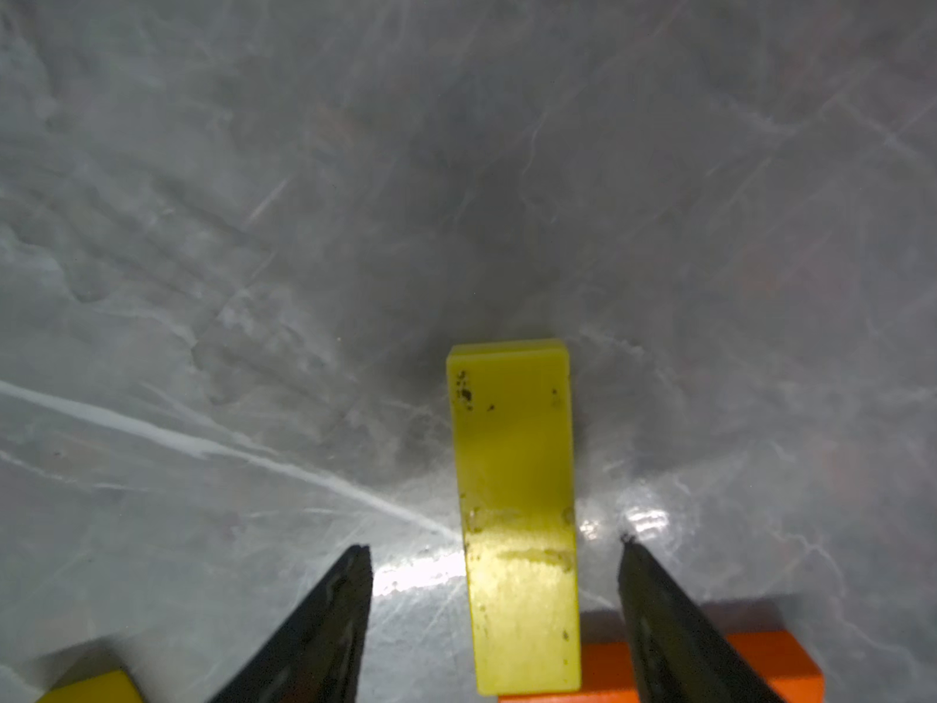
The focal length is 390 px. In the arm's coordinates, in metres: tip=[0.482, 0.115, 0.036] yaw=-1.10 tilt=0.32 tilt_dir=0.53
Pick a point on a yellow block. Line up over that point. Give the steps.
Yellow block: pixel (515, 487)
Where the gripper would land: (480, 556)
Gap right in the picture ≈ 0.008 m
Gap up in the picture ≈ 0.018 m
Picture right, in the arm's axes = (cos(yaw), sin(yaw)) = (cos(-1.10), sin(-1.10)) = (0.454, -0.891)
Picture up, in the arm's axes = (-sin(yaw), cos(yaw)) = (0.891, 0.454)
Move = gap right * picture right + gap up * picture up = 0.008 * (0.454, -0.891) + 0.018 * (0.891, 0.454) = (0.020, 0.001) m
Goal = tip + move = (0.482, 0.115) + (0.020, 0.001) = (0.502, 0.116) m
Length of the move = sqrt(0.020^2 + 0.001^2) = 0.02002 m
Lined up before moving (within 0.02 m)? 0.02002 >= 0.02, so no
